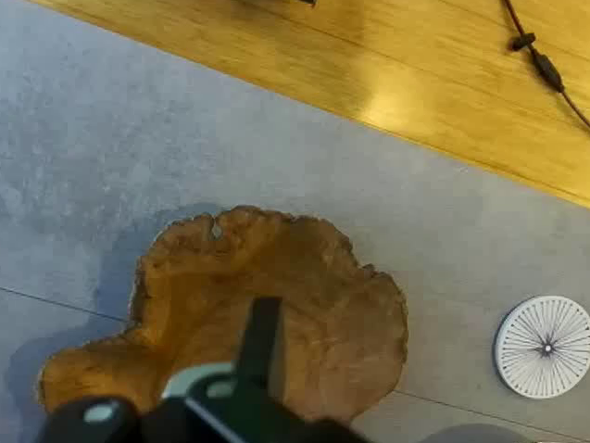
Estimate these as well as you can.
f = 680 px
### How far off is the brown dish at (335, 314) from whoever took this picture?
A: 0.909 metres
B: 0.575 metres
B

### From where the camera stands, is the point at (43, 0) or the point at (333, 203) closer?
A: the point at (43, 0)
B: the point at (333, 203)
B

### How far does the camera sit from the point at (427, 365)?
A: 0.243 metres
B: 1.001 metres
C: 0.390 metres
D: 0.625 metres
D

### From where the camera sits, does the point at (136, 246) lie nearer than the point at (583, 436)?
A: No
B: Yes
B

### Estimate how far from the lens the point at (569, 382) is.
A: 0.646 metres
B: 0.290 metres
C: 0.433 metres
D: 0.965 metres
A

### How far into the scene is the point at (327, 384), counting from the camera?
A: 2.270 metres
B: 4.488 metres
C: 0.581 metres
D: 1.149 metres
C

